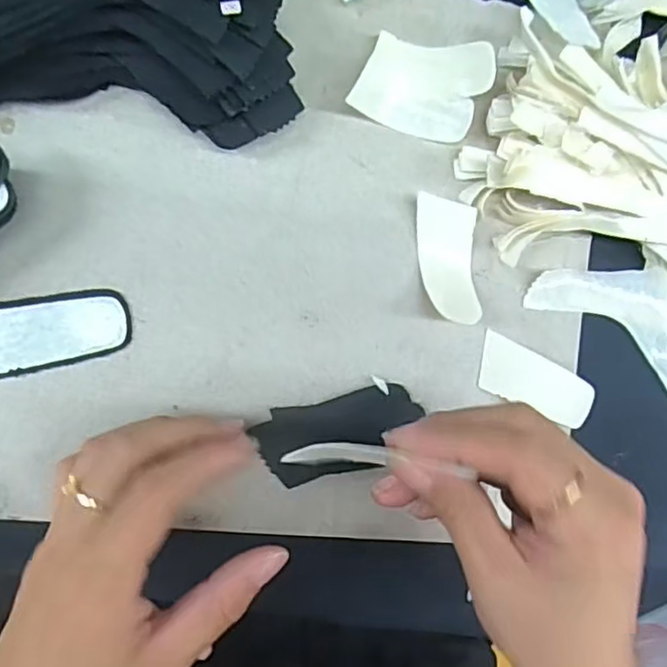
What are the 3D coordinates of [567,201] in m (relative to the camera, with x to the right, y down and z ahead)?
(0.111, -0.063, 0.304)

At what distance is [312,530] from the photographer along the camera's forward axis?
302 millimetres

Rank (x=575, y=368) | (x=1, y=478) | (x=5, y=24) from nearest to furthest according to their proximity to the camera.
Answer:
(x=5, y=24) → (x=1, y=478) → (x=575, y=368)

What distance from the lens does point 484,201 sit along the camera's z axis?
0.312m

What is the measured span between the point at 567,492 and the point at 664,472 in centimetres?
17.4

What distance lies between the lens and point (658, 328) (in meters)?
0.330

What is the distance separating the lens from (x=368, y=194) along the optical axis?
0.311m

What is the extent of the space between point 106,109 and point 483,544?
9.64 inches

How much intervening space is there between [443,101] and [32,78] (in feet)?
0.606

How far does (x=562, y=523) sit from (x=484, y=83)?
0.668 feet

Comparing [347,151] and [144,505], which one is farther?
[347,151]

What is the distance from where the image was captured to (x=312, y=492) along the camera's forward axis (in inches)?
11.99

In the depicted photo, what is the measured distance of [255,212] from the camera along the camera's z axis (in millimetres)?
302

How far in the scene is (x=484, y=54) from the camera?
0.975 feet

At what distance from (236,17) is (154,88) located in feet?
0.173

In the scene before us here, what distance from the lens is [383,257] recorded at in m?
0.312

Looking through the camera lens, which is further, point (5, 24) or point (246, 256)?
point (246, 256)

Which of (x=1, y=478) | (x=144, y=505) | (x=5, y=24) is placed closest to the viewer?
(x=144, y=505)

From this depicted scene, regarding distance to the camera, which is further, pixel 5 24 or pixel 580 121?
pixel 580 121

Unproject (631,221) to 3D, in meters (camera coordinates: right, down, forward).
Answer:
(0.143, -0.054, 0.306)

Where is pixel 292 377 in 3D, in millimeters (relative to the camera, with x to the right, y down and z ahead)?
(-19, 21, 306)

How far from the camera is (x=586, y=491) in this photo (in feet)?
0.659

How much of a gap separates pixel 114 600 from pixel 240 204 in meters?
0.176
